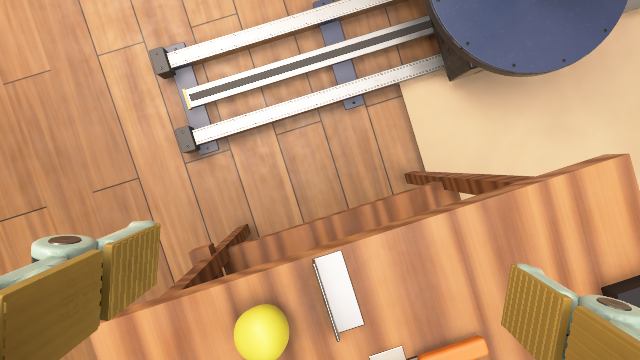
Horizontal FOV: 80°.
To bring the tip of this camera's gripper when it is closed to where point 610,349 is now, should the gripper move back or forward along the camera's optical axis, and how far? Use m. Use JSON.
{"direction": "back", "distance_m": 0.069}

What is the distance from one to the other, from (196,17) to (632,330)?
3.944ft

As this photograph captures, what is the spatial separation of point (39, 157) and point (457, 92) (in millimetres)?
1233

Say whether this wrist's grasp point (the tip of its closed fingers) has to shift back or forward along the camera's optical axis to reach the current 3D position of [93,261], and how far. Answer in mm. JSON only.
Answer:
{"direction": "back", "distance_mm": 55}

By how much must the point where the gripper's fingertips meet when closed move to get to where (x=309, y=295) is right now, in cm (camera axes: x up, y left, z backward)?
(-7.4, 1.7, -20.7)

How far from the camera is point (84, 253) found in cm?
13.9

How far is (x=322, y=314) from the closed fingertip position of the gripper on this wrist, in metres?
0.229

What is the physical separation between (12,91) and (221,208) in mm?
682

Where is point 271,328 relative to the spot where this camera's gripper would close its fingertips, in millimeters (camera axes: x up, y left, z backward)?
(-90, 51, -159)

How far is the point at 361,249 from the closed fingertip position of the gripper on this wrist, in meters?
0.212

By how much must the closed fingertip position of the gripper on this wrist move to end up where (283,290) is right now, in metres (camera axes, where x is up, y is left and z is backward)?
(-0.068, 0.044, -0.206)

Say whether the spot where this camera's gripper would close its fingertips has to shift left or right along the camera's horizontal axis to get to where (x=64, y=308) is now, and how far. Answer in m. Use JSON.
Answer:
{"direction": "left", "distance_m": 0.090}

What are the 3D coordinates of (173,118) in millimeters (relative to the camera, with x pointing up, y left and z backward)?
(180, 428, -1116)

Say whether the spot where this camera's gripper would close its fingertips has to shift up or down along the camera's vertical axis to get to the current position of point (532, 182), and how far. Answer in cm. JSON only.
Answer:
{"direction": "up", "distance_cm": 4.5}

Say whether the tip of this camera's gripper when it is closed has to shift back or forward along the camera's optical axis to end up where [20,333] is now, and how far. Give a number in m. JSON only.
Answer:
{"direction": "back", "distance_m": 0.086}

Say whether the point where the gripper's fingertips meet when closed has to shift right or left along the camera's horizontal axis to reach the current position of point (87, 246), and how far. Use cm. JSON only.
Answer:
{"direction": "left", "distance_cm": 9.5}

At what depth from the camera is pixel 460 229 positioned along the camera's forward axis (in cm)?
40.5

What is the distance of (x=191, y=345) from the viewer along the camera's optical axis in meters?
0.399

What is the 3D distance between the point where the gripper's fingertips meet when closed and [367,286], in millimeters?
223

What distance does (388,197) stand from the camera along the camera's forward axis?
2.770ft
